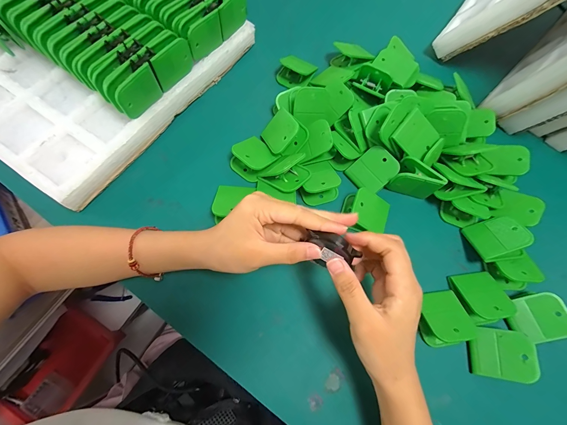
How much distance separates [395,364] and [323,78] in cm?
36.6

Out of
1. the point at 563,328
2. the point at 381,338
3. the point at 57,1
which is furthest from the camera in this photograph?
the point at 57,1

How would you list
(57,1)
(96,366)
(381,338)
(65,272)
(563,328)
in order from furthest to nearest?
1. (96,366)
2. (57,1)
3. (563,328)
4. (65,272)
5. (381,338)

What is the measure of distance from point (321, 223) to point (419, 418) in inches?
6.60

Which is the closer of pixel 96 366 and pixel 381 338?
pixel 381 338

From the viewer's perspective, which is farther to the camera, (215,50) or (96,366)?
(96,366)

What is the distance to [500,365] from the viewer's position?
0.901ft

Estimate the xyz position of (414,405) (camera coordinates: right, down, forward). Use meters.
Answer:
(0.102, 0.150, 0.211)

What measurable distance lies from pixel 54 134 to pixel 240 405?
0.411 meters

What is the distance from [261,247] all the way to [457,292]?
238mm

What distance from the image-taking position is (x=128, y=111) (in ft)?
1.037

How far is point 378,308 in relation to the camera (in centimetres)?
22.2

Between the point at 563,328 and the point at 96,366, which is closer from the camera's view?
the point at 563,328

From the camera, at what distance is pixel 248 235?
0.763ft

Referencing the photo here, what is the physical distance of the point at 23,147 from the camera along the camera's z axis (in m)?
0.314

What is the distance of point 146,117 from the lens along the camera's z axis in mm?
334

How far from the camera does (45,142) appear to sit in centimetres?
31.5

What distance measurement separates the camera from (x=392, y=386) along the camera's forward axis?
216 mm

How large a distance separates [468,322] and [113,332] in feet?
2.195

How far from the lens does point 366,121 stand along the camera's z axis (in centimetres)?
34.2

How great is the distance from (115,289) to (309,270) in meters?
0.552

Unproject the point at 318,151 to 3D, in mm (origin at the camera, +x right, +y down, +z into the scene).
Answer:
(45, -77, 345)

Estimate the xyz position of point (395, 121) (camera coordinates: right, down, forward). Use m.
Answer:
(0.131, -0.106, 0.319)
